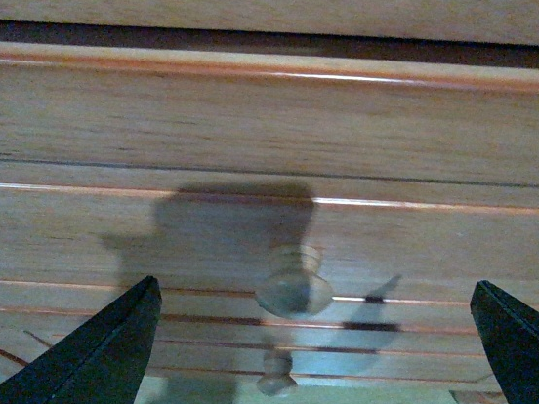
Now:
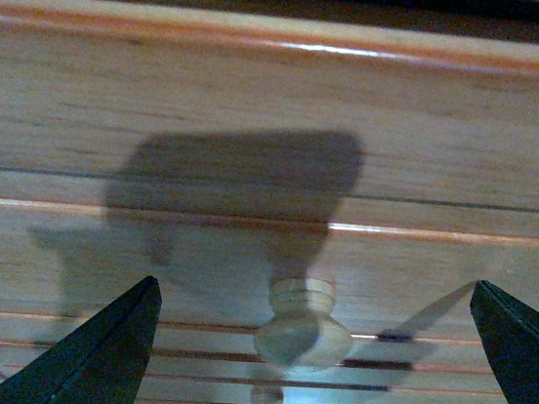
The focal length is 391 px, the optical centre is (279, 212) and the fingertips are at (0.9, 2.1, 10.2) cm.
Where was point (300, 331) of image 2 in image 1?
[290, 283]
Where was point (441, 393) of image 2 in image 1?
[434, 356]
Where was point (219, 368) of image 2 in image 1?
[235, 333]
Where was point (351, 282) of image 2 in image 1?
[333, 247]
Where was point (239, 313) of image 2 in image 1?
[247, 279]
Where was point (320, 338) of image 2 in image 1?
[306, 288]
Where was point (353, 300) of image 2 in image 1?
[339, 263]
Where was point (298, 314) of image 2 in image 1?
[289, 271]
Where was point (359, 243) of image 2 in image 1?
[335, 213]
